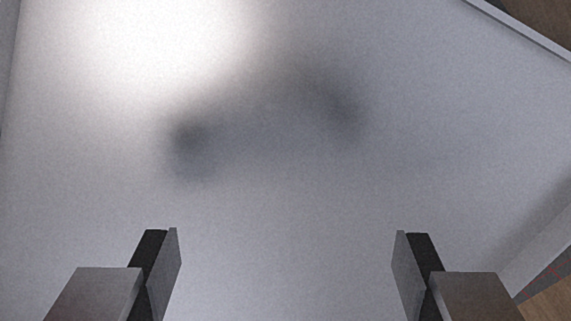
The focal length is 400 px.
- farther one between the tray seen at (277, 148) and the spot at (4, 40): The tray seen at (277, 148)
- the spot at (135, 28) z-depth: 139 mm
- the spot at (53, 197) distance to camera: 172 mm
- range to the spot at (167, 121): 158 mm
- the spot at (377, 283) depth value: 217 mm
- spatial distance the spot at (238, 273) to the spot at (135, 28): 126 mm
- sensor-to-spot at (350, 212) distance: 190 mm
